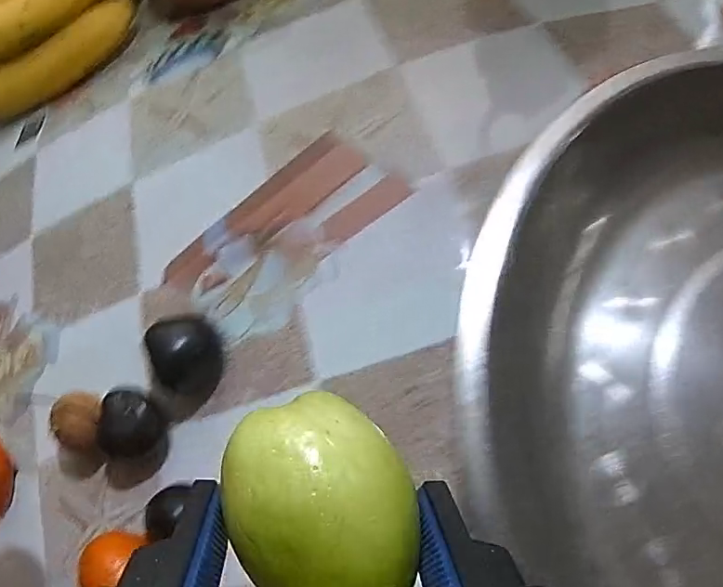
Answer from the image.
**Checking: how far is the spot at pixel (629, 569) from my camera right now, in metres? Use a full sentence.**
From where the picture was taken, the spot at pixel (629, 569) is about 0.138 m away.

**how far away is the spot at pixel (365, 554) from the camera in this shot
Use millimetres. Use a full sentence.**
The z-distance from the camera to the spot at pixel (365, 554) is 93 mm.

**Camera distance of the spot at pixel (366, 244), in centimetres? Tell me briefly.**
The depth of the spot at pixel (366, 244) is 20.4 cm.

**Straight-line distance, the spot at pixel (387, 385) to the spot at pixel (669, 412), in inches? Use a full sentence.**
Taking depth into account, the spot at pixel (387, 385) and the spot at pixel (669, 412) are 3.6 in apart.

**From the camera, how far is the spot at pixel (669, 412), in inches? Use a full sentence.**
The distance between the lens and the spot at pixel (669, 412) is 6.1 in.

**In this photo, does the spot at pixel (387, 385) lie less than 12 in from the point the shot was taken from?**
Yes.

